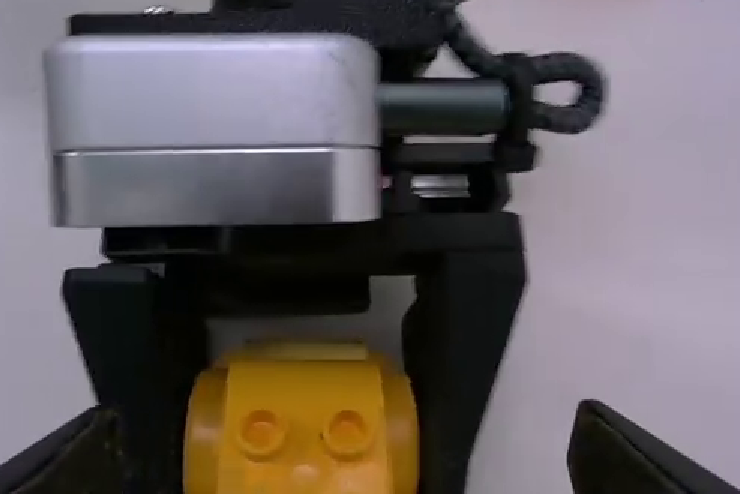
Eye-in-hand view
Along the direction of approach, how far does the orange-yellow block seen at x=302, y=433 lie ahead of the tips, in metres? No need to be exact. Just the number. 0.01
